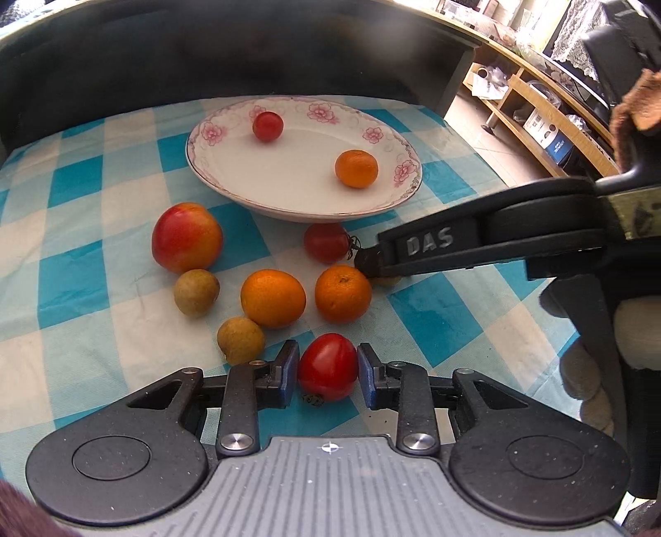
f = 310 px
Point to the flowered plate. (298, 186)
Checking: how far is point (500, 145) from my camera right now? about 108 centimeters
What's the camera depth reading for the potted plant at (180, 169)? not visible
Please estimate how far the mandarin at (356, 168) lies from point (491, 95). about 126 centimeters
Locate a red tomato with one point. (329, 359)
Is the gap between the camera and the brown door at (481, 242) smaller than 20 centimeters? no brown door in this image
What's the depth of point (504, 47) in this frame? about 96 centimeters
